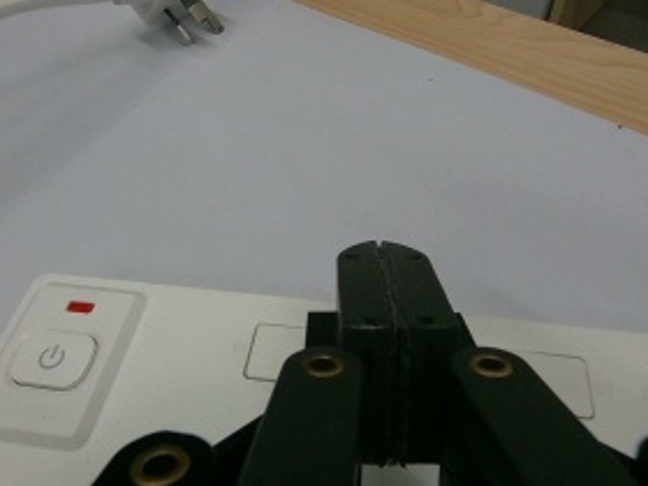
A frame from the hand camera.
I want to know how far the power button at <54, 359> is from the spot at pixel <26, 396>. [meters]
0.009
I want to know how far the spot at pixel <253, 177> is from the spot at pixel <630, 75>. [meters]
0.199
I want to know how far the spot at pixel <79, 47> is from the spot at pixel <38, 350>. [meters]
0.191
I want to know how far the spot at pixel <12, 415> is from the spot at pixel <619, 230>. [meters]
0.174
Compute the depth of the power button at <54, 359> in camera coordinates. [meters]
0.113
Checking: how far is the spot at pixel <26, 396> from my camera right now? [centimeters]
10.9
